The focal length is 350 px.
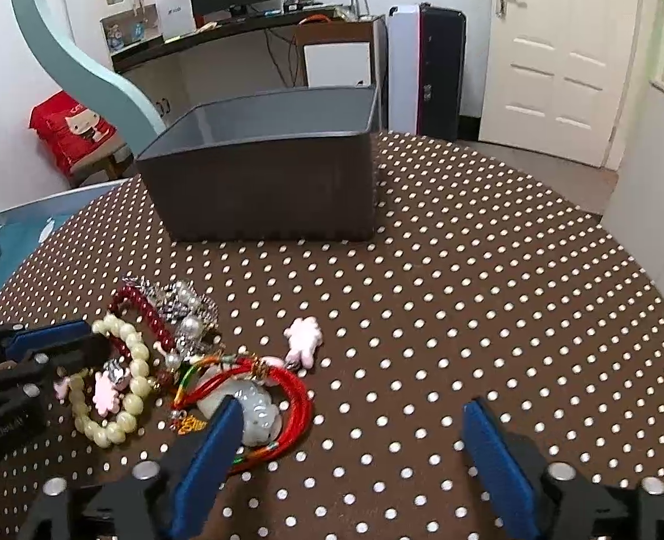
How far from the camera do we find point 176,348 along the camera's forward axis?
15.7 centimetres

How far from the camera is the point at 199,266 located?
21.3 cm

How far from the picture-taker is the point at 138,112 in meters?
0.606

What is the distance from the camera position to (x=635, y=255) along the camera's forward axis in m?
0.785

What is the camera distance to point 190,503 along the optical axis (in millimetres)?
61

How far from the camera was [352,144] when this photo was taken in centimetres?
16.6

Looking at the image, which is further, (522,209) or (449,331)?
(522,209)

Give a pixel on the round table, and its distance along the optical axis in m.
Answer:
[467,309], 0.168 m

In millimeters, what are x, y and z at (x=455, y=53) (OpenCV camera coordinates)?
(509, -957, 1246)

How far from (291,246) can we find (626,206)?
1.181 m

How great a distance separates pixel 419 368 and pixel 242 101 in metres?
0.229

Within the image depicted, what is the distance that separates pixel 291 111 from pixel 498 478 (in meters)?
0.260

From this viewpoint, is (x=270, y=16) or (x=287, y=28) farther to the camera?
(x=287, y=28)

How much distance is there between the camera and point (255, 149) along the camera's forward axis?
0.174 metres

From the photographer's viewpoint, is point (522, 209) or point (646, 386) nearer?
point (646, 386)

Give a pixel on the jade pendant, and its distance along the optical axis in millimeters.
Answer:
(254, 408), 134 millimeters

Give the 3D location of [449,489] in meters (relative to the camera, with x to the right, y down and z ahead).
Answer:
(0.044, 0.082, 0.108)

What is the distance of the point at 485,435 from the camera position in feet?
0.273

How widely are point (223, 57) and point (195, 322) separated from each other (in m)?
2.311
